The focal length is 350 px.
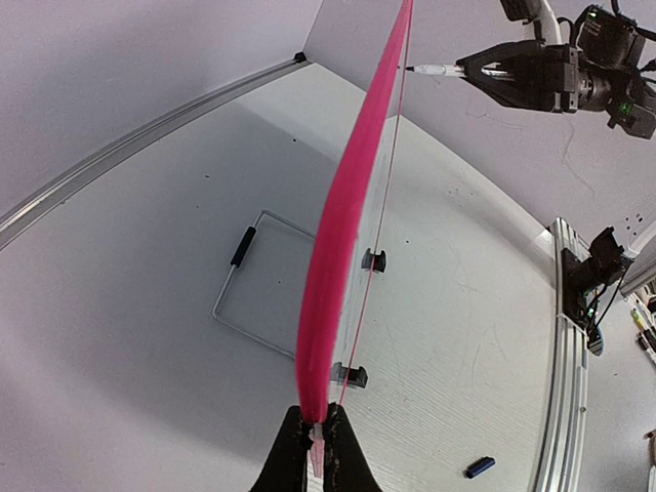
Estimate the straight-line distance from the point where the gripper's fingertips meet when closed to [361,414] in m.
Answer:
0.27

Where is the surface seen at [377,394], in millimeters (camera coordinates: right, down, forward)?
(64, 167, 351)

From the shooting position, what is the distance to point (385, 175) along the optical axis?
0.58m

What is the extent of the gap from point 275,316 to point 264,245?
9.2 centimetres

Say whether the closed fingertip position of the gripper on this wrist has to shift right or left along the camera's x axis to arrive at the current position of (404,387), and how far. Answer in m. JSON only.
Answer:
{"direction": "right", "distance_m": 0.096}

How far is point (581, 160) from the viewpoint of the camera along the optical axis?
0.61 m

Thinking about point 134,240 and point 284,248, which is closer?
point 134,240

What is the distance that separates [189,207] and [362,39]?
0.58 m

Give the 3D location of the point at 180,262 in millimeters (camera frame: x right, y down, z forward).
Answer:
(-152, 25, 363)

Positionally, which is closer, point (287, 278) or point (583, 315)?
point (287, 278)

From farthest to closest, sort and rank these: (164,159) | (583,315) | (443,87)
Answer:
(443,87) → (583,315) → (164,159)

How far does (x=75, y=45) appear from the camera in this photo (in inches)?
11.20

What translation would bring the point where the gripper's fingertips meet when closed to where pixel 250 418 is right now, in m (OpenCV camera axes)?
(-0.065, 0.116, 0.201)

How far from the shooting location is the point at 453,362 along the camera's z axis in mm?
408

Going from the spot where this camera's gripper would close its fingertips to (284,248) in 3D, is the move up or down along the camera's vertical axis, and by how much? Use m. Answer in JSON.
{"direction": "up", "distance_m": 0.041}

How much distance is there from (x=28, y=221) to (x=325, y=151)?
0.45m

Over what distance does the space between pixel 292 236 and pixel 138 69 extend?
0.32 meters

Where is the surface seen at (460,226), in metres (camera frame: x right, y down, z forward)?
(0.248, -0.024, 0.577)

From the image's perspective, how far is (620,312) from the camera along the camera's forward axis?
2.127 ft

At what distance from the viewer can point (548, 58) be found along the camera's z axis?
0.24m

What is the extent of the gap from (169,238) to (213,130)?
8.36 inches

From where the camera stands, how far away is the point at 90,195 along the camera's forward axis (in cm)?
36.6

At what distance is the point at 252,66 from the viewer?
2.122ft

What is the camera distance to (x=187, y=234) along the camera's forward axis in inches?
15.20

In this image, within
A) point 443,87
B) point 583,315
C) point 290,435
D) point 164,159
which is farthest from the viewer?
point 443,87

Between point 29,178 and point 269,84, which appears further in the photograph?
point 269,84

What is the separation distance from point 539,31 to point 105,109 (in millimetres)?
523
